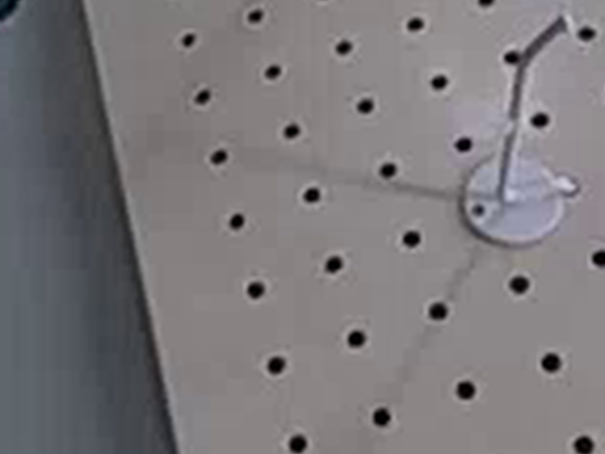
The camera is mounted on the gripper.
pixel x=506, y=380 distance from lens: 29.1 centimeters
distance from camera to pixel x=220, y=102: 36.1 centimeters
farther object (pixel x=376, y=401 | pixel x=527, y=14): pixel x=527, y=14
